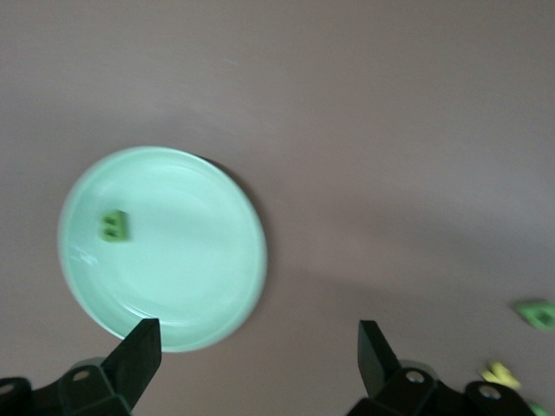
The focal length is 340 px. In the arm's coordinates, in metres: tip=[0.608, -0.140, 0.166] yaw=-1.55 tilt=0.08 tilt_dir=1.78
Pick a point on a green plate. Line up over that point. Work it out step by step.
Green plate: at (160, 234)
Where the gripper would land: (283, 256)
Error right in the picture ~ -0.124 m
Error up in the picture ~ 0.024 m
Picture right, in the arm's axes = (cos(yaw), sin(yaw)) = (cos(-1.55), sin(-1.55)) = (0.021, -1.000)
Picture up, in the arm's axes = (-sin(yaw), cos(yaw)) = (1.000, 0.021)
Move = error right * picture right + error up * picture up = -0.124 * (0.021, -1.000) + 0.024 * (1.000, 0.021) = (0.021, 0.125) m
New position = tip + move = (0.608, -0.140) + (0.021, 0.125) = (0.629, -0.015) m
Distance to move = sqrt(0.021**2 + 0.125**2) = 0.127 m
Already lined up (within 0.02 m)? 0.127 >= 0.02, so no
